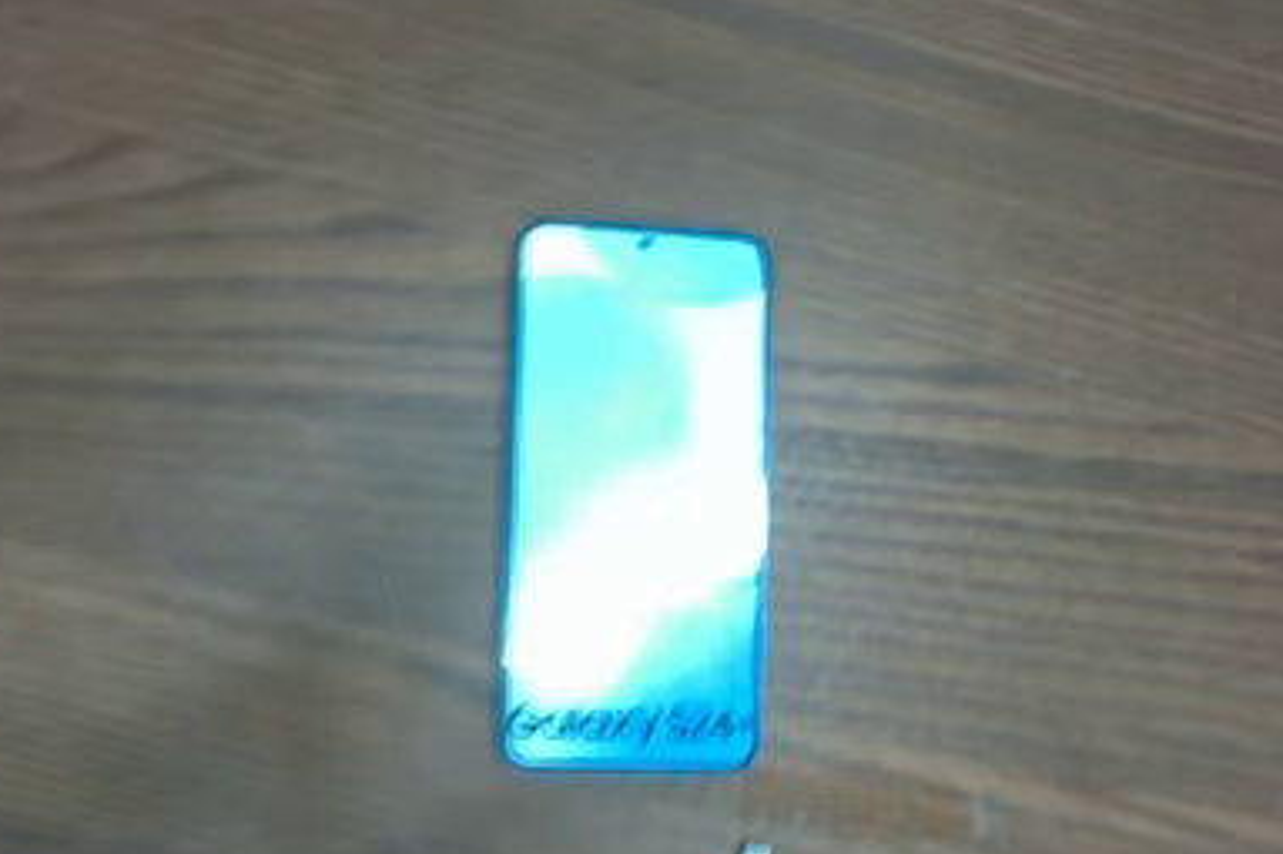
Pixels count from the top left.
1. What length does the phone have?
Options: 0.223 m | 0.156 m
0.156 m
2. The phone — depth?
Options: 0.314 m | 0.149 m | 0.070 m | 0.663 m
0.314 m
3. How wide is the phone from the gripper's point of view?
Options: 0.036 m | 0.156 m | 0.075 m
0.075 m
